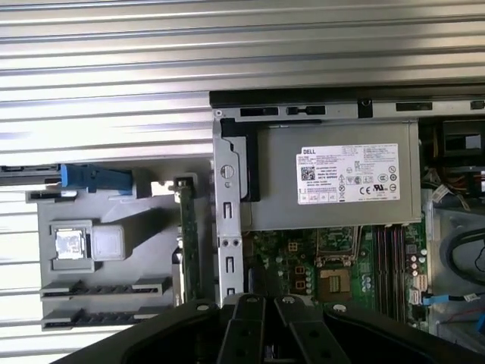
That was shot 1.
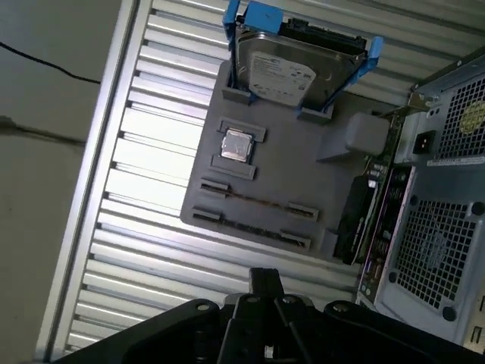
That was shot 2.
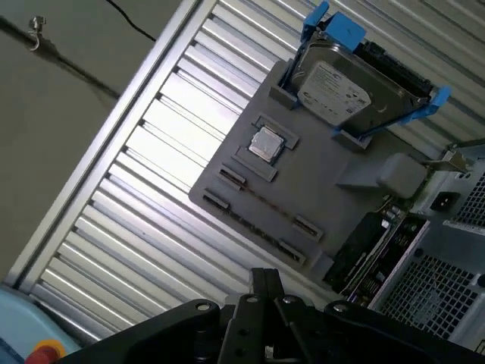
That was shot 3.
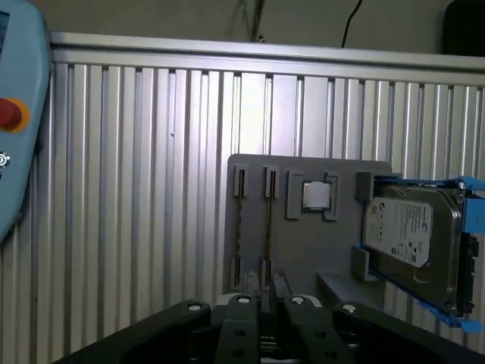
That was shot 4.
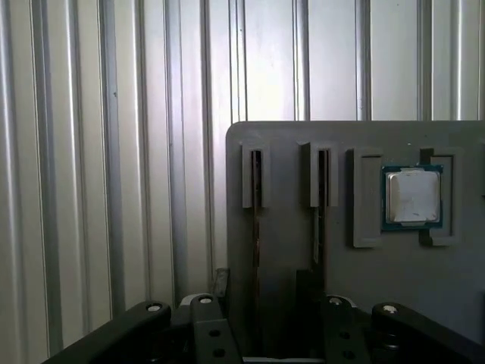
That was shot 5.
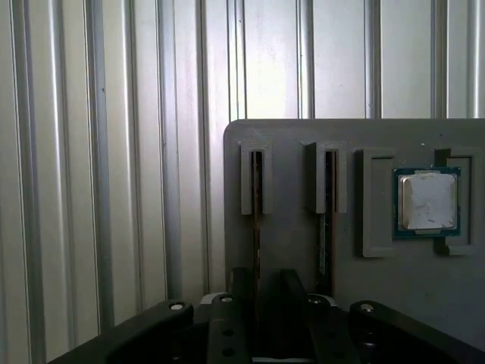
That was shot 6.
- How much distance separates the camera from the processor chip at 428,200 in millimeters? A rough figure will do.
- 155 mm
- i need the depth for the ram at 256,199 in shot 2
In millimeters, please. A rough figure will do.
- 363 mm
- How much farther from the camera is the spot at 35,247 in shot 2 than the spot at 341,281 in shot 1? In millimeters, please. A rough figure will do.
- 810 mm
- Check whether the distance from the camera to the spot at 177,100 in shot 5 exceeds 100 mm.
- yes
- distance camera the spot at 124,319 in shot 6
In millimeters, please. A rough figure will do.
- 173 mm
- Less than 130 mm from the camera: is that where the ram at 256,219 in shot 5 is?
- no
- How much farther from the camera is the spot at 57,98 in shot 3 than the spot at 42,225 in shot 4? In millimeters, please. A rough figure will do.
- 754 mm
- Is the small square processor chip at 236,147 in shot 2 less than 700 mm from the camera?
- yes
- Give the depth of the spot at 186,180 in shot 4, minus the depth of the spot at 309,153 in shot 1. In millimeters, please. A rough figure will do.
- 143 mm
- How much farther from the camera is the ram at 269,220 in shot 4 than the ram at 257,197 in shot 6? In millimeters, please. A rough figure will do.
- 216 mm
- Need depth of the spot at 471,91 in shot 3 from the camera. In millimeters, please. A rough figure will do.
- 372 mm
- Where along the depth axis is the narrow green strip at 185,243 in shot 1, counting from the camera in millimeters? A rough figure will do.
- 302 mm
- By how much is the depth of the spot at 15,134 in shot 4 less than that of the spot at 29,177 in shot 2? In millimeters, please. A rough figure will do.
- 851 mm
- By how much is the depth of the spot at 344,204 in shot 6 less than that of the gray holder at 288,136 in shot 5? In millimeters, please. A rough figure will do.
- 33 mm
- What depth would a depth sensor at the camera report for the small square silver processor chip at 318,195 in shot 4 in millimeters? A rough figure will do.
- 357 mm
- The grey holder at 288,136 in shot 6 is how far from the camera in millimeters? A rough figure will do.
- 163 mm
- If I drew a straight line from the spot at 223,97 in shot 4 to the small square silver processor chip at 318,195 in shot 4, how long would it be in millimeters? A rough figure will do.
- 164 mm
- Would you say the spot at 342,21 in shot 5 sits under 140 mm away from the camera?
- no
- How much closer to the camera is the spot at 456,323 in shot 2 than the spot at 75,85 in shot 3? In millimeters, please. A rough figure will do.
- 898 mm
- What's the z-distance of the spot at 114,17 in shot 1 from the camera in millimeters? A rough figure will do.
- 374 mm
